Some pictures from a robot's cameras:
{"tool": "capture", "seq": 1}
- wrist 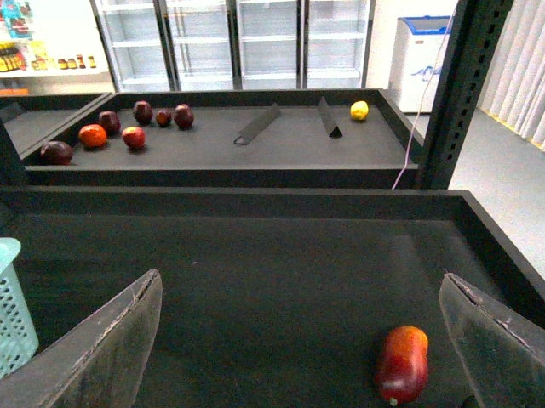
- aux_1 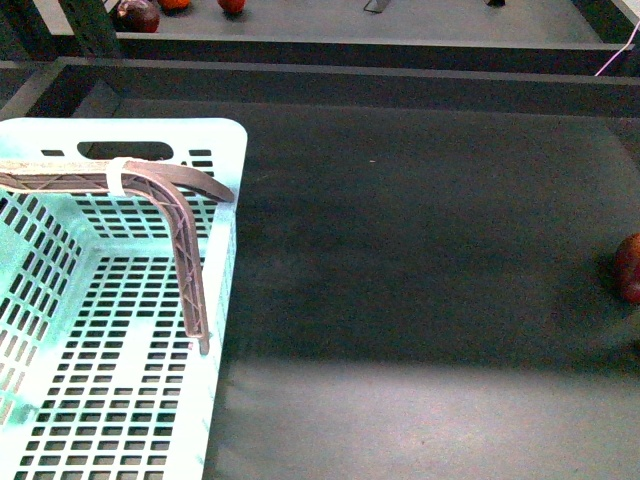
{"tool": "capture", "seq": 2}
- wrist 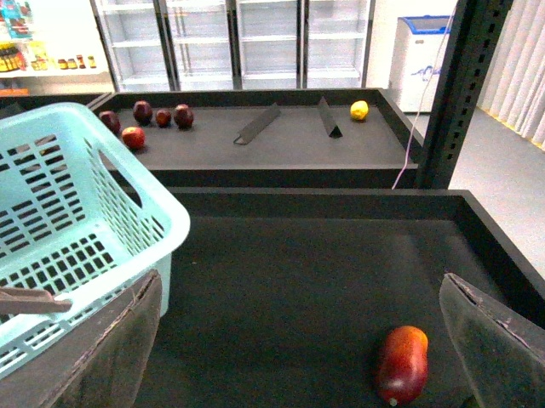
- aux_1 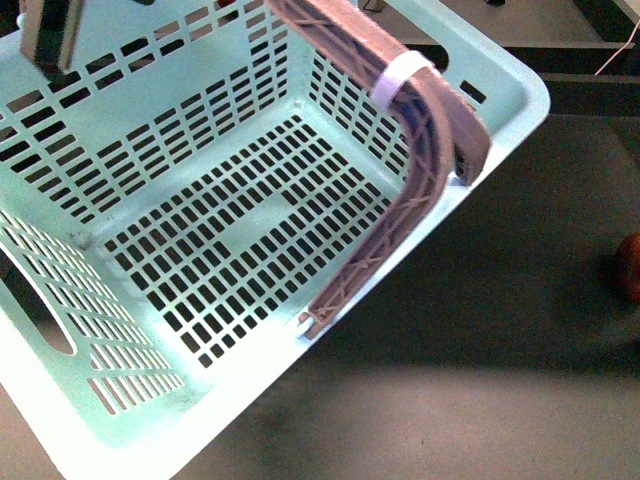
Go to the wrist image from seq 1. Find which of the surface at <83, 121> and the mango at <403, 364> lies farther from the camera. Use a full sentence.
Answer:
Between the surface at <83, 121> and the mango at <403, 364>, the object deeper in the scene is the surface at <83, 121>.
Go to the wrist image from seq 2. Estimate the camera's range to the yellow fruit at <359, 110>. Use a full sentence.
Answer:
Along the camera's viewing axis, the yellow fruit at <359, 110> is 131.1 cm out.
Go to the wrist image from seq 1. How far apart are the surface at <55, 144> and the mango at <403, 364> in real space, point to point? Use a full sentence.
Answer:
Measured point to point, the surface at <55, 144> and the mango at <403, 364> are 109.8 cm apart.
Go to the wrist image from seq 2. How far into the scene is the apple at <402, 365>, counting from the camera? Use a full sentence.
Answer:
The depth of the apple at <402, 365> is 44.6 cm.
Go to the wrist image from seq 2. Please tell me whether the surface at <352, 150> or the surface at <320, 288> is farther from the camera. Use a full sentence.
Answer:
Of the surface at <352, 150> and the surface at <320, 288>, the one with the larger depth is the surface at <352, 150>.
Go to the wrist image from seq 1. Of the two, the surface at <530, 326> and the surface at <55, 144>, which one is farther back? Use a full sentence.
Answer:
Seen from the camera, of the surface at <530, 326> and the surface at <55, 144> the further one is the surface at <55, 144>.
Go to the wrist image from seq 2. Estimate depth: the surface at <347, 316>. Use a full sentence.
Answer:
Relative to the camera, the surface at <347, 316> sits at a depth of 57.8 cm.
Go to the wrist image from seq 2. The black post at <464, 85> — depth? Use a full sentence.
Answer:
From where the picture was taken, the black post at <464, 85> is about 65.8 cm away.
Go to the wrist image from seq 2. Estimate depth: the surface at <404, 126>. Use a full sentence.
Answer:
From where the picture was taken, the surface at <404, 126> is about 112.6 cm away.
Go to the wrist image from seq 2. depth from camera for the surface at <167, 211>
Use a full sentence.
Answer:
The z-distance from the camera to the surface at <167, 211> is 33.5 cm.
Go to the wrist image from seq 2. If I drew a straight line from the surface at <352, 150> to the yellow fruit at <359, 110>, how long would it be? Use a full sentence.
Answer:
The vector from the surface at <352, 150> to the yellow fruit at <359, 110> has a length of 28.5 cm.
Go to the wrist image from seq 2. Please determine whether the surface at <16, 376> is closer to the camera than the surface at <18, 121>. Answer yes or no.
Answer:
Yes
